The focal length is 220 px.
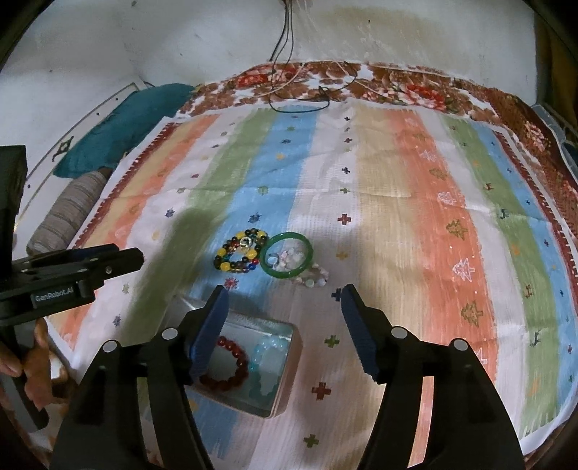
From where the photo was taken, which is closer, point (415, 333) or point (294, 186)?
point (415, 333)

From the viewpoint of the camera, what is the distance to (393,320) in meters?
0.223

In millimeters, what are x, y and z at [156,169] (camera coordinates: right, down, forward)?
(-367, -186, 522)

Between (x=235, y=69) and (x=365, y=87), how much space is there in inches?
23.59

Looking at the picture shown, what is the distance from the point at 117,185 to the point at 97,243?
0.794 feet

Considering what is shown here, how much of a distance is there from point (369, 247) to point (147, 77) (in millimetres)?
1382

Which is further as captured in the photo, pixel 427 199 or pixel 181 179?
pixel 181 179

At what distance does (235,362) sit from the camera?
222 mm

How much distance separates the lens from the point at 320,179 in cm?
37.7

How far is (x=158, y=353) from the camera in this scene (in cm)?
6.4

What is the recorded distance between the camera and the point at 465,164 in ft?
1.193

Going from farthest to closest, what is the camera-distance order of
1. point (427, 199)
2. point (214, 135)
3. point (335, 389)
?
1. point (214, 135)
2. point (427, 199)
3. point (335, 389)

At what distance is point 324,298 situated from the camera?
257 mm

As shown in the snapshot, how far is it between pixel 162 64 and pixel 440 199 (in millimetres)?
1330

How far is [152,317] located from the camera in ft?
0.861

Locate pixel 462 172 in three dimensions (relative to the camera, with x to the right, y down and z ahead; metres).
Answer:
(0.368, -0.135, 0.350)

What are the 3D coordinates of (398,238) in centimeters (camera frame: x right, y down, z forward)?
(15.5, 0.3, 28.6)

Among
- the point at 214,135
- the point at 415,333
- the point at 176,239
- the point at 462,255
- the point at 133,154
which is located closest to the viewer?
the point at 415,333

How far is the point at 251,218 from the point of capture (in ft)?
1.166

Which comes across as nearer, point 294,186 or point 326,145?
point 294,186

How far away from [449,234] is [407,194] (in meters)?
0.098

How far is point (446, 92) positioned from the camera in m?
0.525

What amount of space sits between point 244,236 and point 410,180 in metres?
0.304
